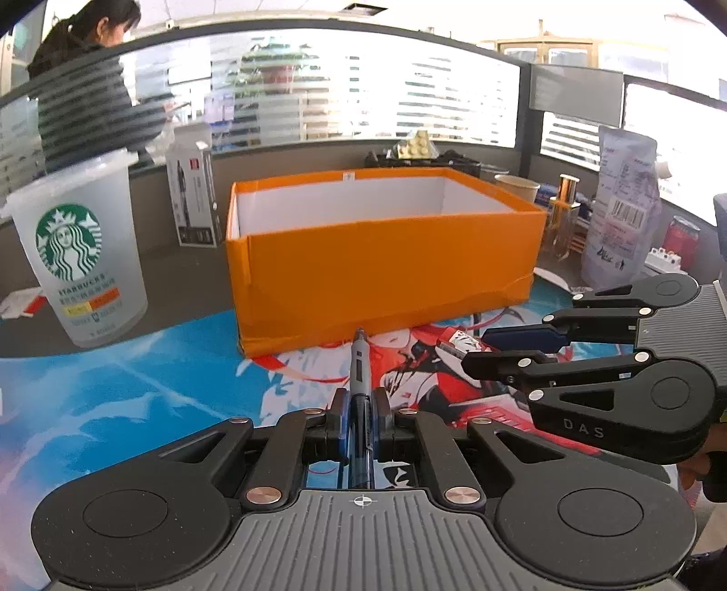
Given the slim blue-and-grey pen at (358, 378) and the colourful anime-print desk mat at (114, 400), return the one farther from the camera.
the colourful anime-print desk mat
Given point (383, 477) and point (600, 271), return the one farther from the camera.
point (600, 271)
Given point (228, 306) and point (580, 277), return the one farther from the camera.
point (580, 277)
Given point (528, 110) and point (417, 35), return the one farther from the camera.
point (528, 110)
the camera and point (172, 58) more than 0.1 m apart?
yes
